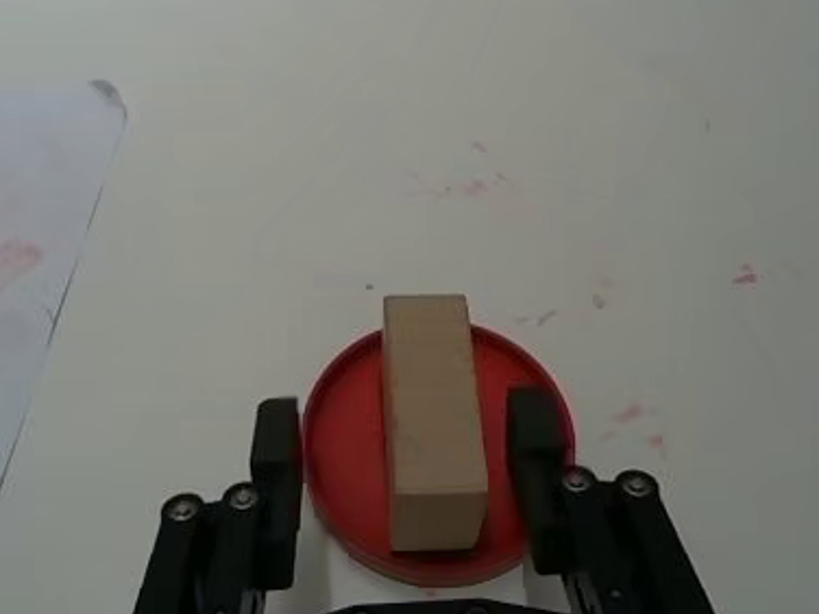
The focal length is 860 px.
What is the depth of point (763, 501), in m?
0.198
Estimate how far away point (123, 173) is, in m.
0.270
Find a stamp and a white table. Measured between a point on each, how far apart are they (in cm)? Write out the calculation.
Stamp: at (428, 421), depth ~ 16.5 cm
White table: at (667, 72), depth ~ 29.5 cm
Gap across the image ~ 12.5 cm
Depth gap = 29.5 - 16.5 = 13.0 cm
Straight-line distance = sqrt(gap across the image**2 + depth gap**2) = sqrt(12.5**2 + 13.0**2) = 18.0 cm
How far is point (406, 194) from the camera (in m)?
0.263
